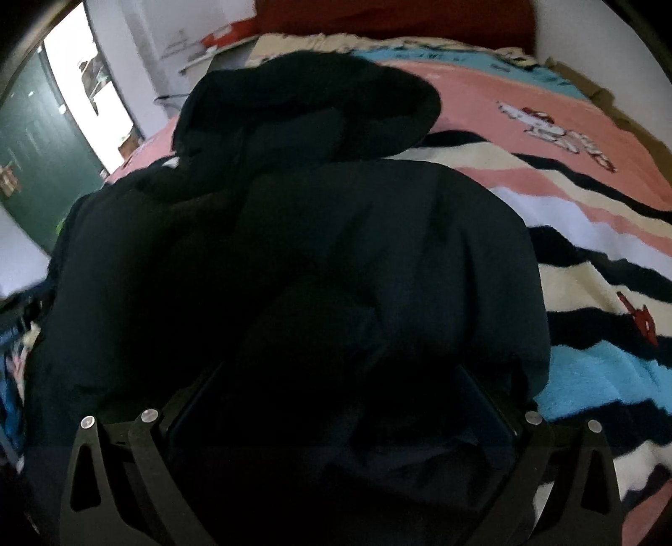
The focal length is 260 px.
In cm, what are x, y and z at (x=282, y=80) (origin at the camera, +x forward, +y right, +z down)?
(26.6, -8.0, -27.9)

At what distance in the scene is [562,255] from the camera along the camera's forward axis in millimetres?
162

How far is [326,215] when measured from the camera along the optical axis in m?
0.12

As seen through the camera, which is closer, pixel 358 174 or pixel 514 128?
pixel 358 174

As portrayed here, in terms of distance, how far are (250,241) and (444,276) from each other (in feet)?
0.32

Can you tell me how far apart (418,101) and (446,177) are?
0.678 ft

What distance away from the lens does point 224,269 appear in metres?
0.12

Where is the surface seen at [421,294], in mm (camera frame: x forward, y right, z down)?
(111, 35, 4)

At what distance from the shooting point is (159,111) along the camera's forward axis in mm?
815

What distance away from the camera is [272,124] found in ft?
0.76

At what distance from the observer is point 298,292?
116mm

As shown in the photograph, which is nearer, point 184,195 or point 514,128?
point 184,195

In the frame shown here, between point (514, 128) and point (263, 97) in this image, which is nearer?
point (263, 97)

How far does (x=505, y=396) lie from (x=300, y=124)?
26.6 cm

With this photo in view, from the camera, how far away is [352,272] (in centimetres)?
11.8

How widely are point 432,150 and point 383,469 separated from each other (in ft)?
1.04

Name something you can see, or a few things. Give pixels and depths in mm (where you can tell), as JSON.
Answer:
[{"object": "hood", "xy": [311, 109]}, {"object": "jacket", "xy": [378, 235], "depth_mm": 119}]

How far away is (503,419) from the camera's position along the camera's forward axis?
2.50 inches
